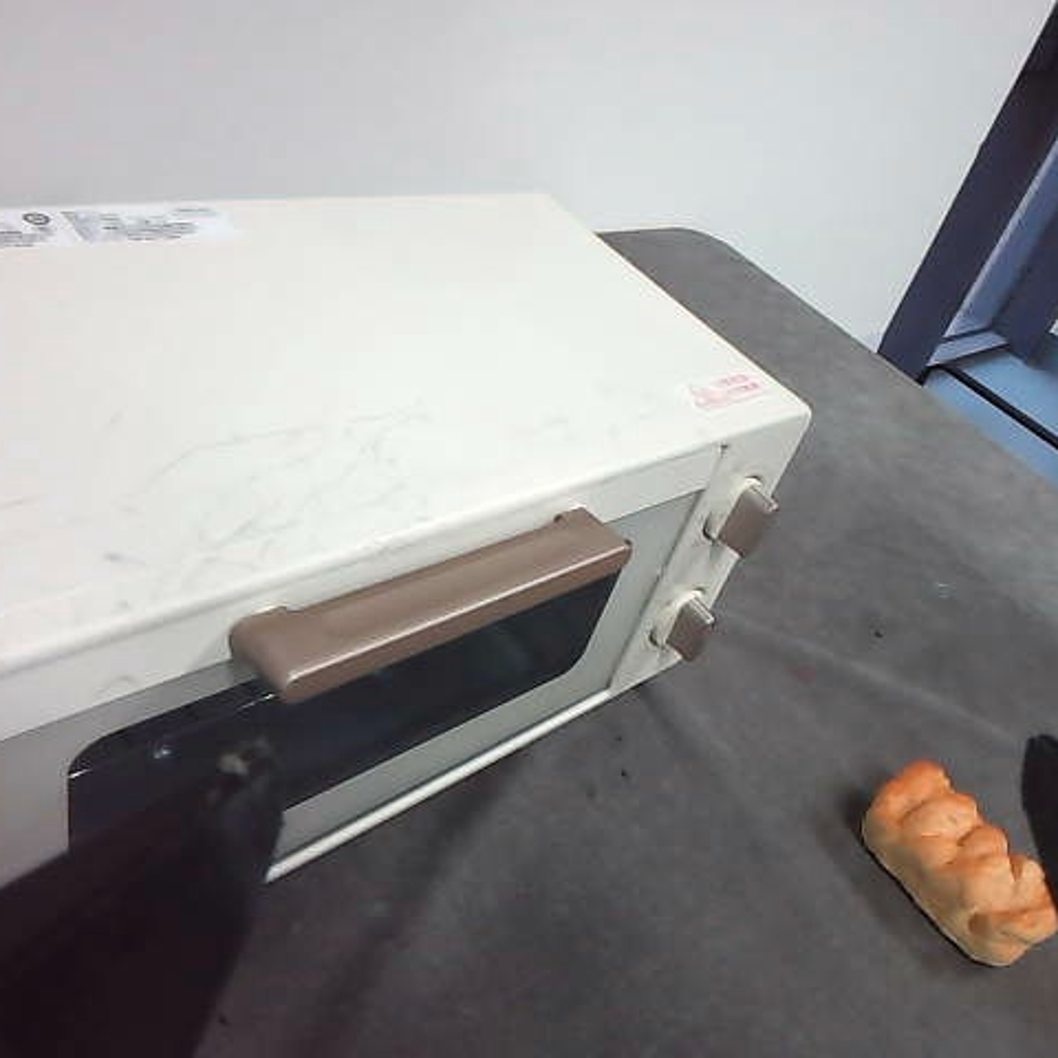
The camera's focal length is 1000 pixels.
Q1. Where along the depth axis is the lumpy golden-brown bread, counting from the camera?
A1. about 499 millimeters

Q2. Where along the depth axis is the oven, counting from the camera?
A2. about 334 millimeters

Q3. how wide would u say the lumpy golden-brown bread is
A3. about 59 millimeters

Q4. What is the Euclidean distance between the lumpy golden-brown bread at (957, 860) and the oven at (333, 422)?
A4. about 366 millimeters

